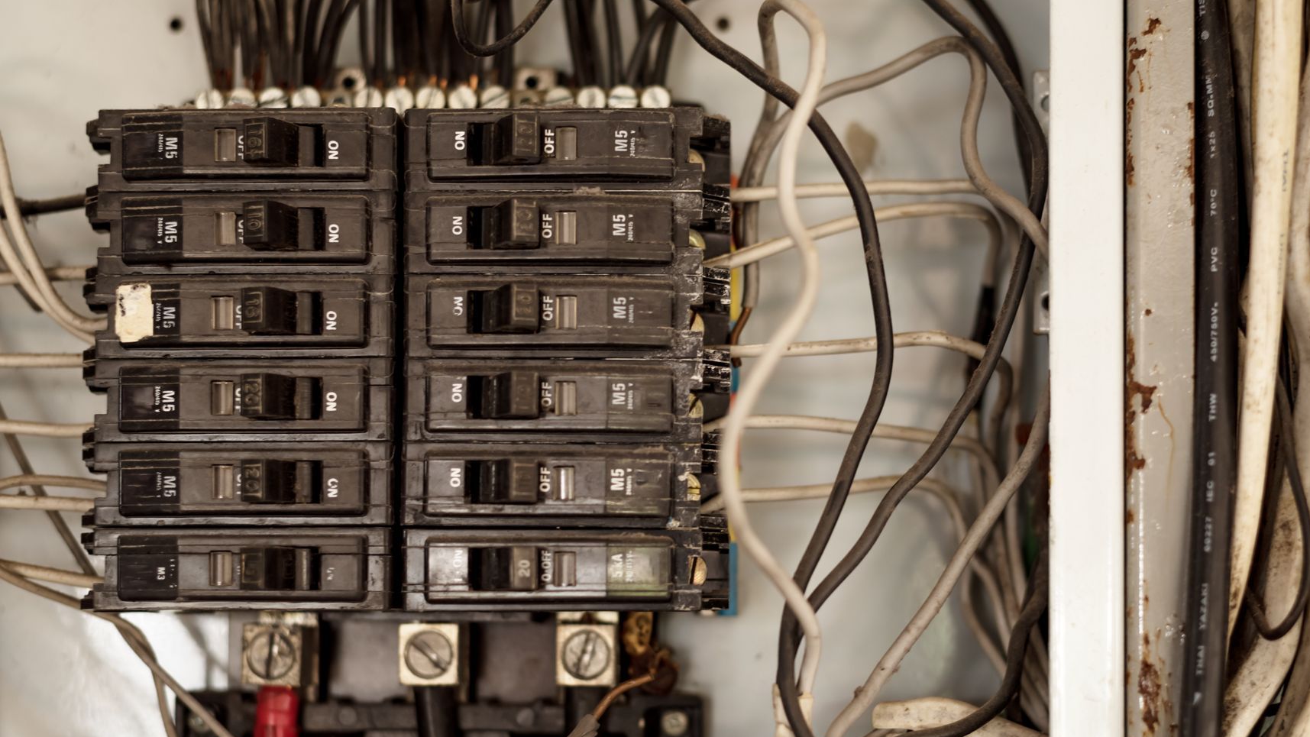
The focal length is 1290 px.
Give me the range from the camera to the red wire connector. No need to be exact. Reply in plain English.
Maybe 36 cm.
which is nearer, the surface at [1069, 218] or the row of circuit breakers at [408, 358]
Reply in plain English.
The surface at [1069, 218] is the nearer one.
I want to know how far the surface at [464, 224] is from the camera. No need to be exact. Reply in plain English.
32 cm, roughly.
